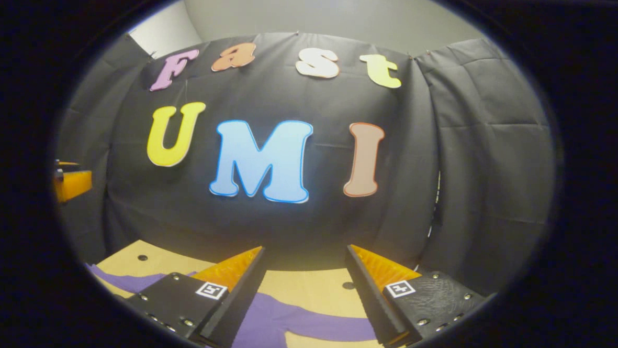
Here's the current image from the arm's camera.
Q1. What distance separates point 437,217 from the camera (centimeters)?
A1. Estimated at 59.6 centimeters.

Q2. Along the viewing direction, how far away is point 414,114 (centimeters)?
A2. Depth: 65.8 centimeters.

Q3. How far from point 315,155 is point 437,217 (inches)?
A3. About 25.8 inches apart.

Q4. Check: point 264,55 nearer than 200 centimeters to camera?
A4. yes

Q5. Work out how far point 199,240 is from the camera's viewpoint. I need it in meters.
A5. About 0.550 meters.

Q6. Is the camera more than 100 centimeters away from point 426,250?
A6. no

